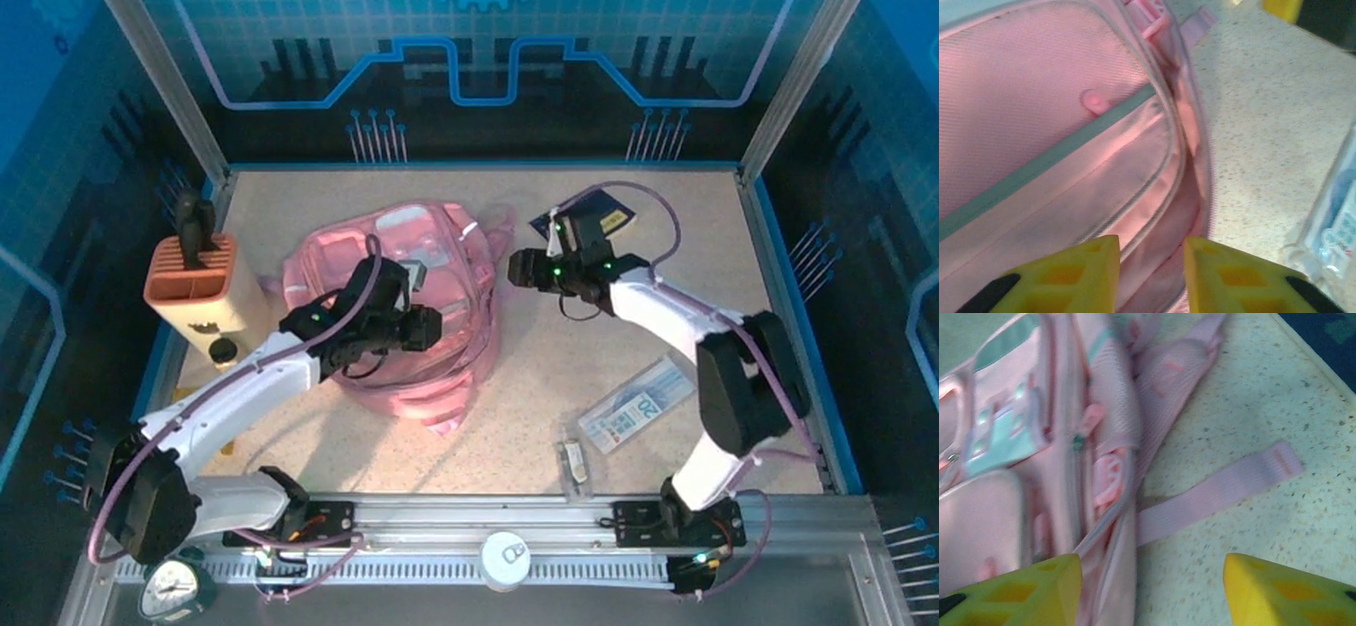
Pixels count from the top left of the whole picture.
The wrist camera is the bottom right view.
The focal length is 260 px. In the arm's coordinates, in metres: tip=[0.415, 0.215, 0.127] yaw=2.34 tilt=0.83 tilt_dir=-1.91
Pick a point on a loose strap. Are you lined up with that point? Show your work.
Loose strap: at (1219, 489)
Spot straight below the gripper: (1217, 552)
Error right in the image: about 0.006 m
Error up in the image: about 0.047 m
Image right, in the arm's axes = (cos(yaw), sin(yaw)) = (cos(2.34), sin(2.34)) = (-0.696, 0.718)
Image up, in the arm's axes = (-sin(yaw), cos(yaw)) = (-0.718, -0.696)
Move = error right * image right + error up * image up = 0.006 * (-0.696, 0.718) + 0.047 * (-0.718, -0.696) = (-0.038, -0.028) m
Goal = tip + move = (0.415, 0.215) + (-0.038, -0.028) = (0.377, 0.187) m
Length of the move = sqrt((-0.038)^2 + (-0.028)^2) = 0.047 m
Lined up (within 0.02 m)? 0.047 >= 0.02, so no
